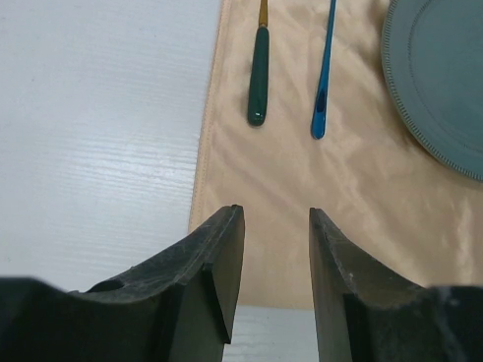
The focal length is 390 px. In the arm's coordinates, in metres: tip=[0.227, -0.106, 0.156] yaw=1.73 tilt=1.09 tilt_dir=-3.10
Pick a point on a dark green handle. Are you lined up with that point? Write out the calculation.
Dark green handle: pixel (258, 92)
Going straight down, the gripper lands at: (239, 226)
Gap right in the picture ≈ 0.011 m
Gap up in the picture ≈ 0.104 m
Picture right, in the arm's axes = (cos(yaw), sin(yaw)) = (cos(1.73), sin(1.73)) = (-0.159, 0.987)
Picture up, in the arm's axes = (-sin(yaw), cos(yaw)) = (-0.987, -0.159)
Move = gap right × picture right + gap up × picture up = 0.011 × (-0.159, 0.987) + 0.104 × (-0.987, -0.159) = (-0.104, -0.006) m
New position = tip + move = (0.227, -0.106) + (-0.104, -0.006) = (0.123, -0.112) m
Distance to move = √((-0.104)² + (-0.006)²) = 0.104 m
Lined up (within 0.02 m)? 0.104 ≥ 0.02, so no
